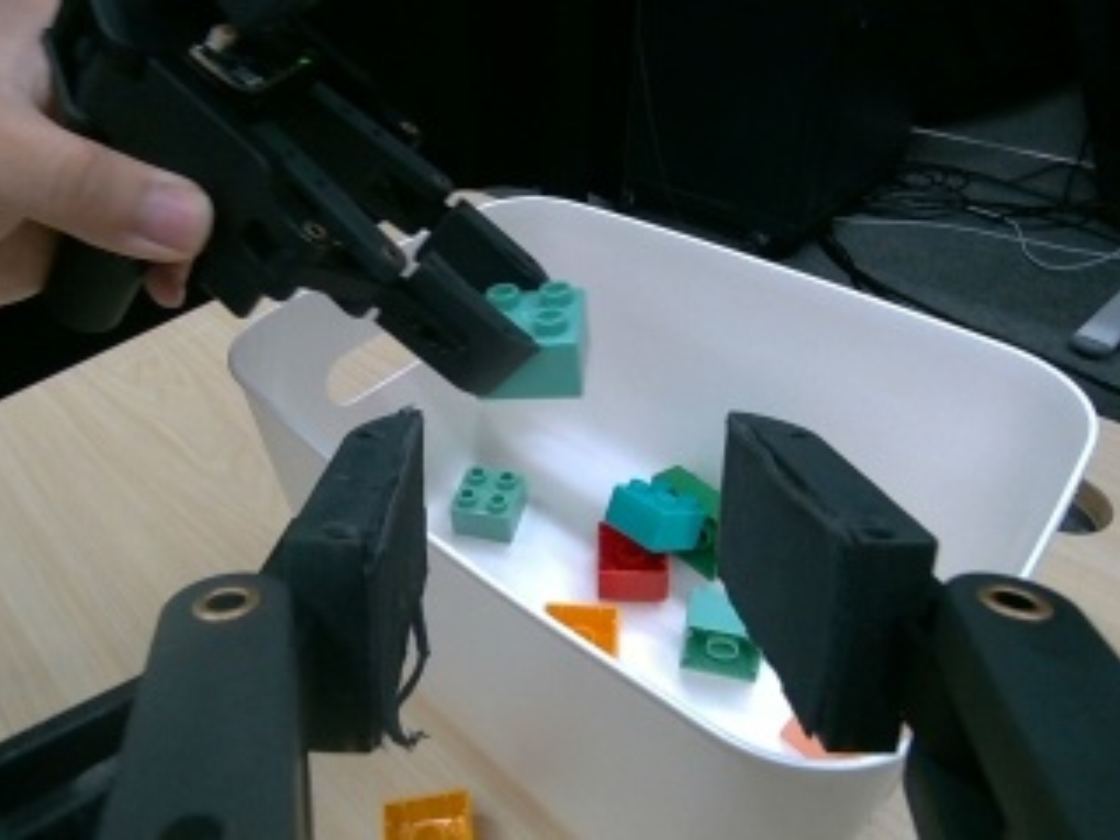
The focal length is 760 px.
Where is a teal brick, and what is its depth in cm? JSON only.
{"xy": [488, 505], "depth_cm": 37.7}
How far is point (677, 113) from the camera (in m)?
1.76
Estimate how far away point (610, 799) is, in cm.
22.3
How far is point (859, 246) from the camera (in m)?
1.85
